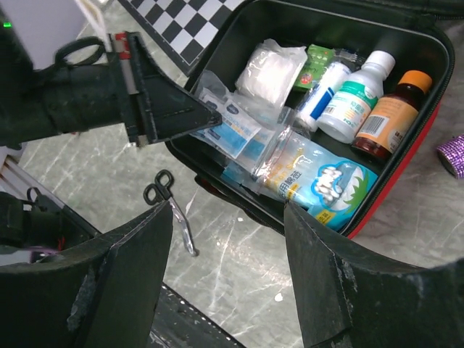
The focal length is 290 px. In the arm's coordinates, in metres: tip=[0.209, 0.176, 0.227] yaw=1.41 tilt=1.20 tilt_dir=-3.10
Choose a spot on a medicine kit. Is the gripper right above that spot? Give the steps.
Medicine kit: at (330, 141)
Going straight down, the gripper lands at: (319, 233)
Error right in the picture ≈ 0.024 m
Error up in the picture ≈ 0.105 m
Picture right, in the arm's axes = (cos(yaw), sin(yaw)) = (cos(1.41), sin(1.41)) = (0.160, 0.987)
Picture up, in the arm's axes = (-sin(yaw), cos(yaw)) = (-0.987, 0.160)
Move = error right · picture right + error up · picture up = 0.024 · (0.160, 0.987) + 0.105 · (-0.987, 0.160) = (-0.100, 0.040) m
Target = tip + move = (0.209, 0.176) + (-0.100, 0.040) = (0.109, 0.216) m
Distance to move = √((-0.100)² + 0.040²) = 0.108 m
Lined up (within 0.02 m)? 0.108 ≥ 0.02, so no
